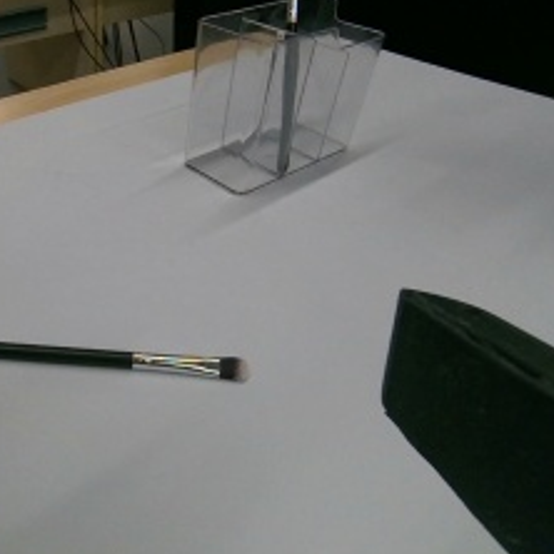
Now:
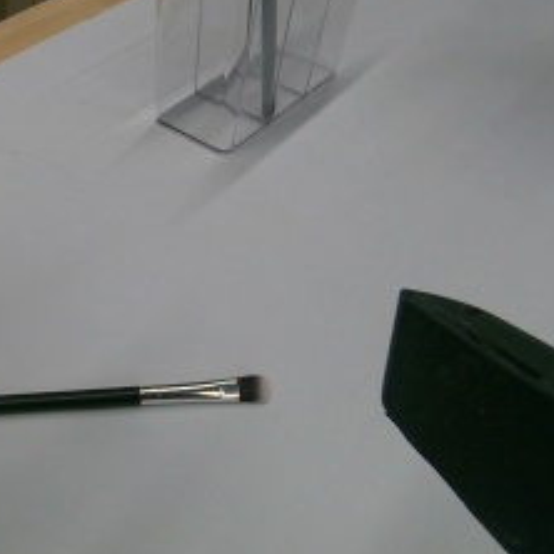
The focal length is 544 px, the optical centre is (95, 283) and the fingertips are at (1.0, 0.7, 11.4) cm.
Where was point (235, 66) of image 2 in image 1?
[254, 133]
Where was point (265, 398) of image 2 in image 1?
[244, 377]
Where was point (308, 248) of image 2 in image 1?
[302, 271]
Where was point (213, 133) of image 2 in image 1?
[232, 179]
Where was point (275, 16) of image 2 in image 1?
[293, 101]
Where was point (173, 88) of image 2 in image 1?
[202, 143]
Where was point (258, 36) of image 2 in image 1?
[278, 113]
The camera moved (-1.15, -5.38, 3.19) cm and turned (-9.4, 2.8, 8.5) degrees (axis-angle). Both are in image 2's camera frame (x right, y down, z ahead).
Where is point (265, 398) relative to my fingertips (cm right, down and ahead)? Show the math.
Same point in image 1: (244, 377)
Lens distortion: small
Without the rotation = (244, 377) rotated by (9.4, -2.8, -8.5) degrees = (220, 266)
Shift in y = 266 - 398 = -132 px
Pixels from centre = 266 - 283 = -17 px
Depth = (focal length * move down - pixels from centre * move ahead) / shift = (544 * (-5.38) - (-17) * 3.19) / (-132) = (-2926.72 - (-54.23)) / (-132) = -2872.49 / (-132) = 21.8 cm
Right of the camera = (x - centre x) * depth / focal length = (265 - 95) * 21.8 / 544 = 6.8 cm
Down from the camera = (y - centre y) * depth / focal length = (398 - 283) * 21.8 / 544 = 4.6 cm
From the fingertips = (right, down, depth) - fingertips = (6.8, 4.6, 21.8) - (1.0, 0.7, 11.4) = (5.8, 3.9, 10.4) cm
Between the fingers? no
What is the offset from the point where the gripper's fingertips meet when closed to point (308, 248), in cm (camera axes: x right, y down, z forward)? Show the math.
Same point in image 1: (302, 271)
Lens distortion: small
Without the rotation = (302, 271) rotated by (9.4, -2.8, -8.5) degrees = (266, 153)
Shift in y = 153 - 248 = -95 px
Pixels from centre = 153 - 283 = -130 px
Depth = (focal length * move down - pixels from centre * move ahead) / shift = (544 * (-5.38) - (-130) * 3.19) / (-95) = (-2926.72 - (-414.7)) / (-95) = -2512.02 / (-95) = 26.4 cm
Right of the camera = (x - centre x) * depth / focal length = (308 - 95) * 26.4 / 544 = 10.3 cm
Down from the camera = (y - centre y) * depth / focal length = (248 - 283) * 26.4 / 544 = -1.7 cm
From the fingertips = (right, down, depth) - fingertips = (10.3, -1.7, 26.4) - (1.0, 0.7, 11.4) = (9.3, -2.4, 15.0) cm
Between the fingers? no
